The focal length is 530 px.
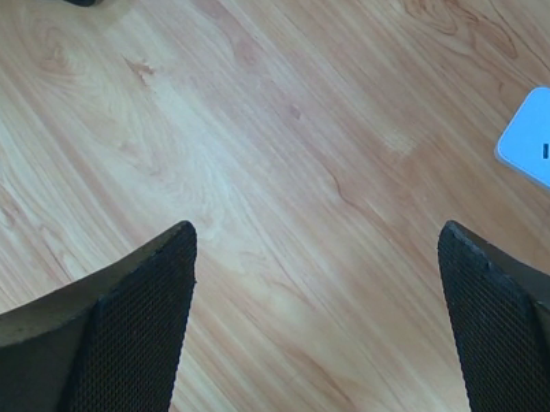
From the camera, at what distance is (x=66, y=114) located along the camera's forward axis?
37.6cm

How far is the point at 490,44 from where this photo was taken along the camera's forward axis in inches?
11.37

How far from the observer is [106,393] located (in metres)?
0.093

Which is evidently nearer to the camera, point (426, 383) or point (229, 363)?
point (426, 383)

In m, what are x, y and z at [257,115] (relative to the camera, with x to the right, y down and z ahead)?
(-0.010, -0.057, 0.334)

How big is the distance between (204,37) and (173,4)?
0.032m

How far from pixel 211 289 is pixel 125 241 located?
68mm

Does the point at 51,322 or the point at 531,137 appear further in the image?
the point at 531,137

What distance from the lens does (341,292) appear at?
324mm

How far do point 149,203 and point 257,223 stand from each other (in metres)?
0.076

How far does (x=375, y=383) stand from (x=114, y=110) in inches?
9.61

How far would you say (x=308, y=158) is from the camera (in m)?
0.325

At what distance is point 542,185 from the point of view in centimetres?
28.4

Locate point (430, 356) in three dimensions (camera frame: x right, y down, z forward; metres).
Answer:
(0.091, 0.088, 0.309)

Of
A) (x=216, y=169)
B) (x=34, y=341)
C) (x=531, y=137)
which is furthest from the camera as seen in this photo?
(x=216, y=169)

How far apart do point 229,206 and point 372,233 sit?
0.093 m

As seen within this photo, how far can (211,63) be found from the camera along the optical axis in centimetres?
34.1

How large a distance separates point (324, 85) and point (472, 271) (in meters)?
0.221

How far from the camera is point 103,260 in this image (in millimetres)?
372

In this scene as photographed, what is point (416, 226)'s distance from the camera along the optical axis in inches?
12.12

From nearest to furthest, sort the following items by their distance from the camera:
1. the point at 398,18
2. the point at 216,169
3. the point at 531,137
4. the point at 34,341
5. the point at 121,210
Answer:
the point at 34,341, the point at 531,137, the point at 398,18, the point at 216,169, the point at 121,210

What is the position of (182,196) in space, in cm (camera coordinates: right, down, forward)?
(-5.9, -0.7, 35.2)

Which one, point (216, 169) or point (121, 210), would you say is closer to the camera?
point (216, 169)
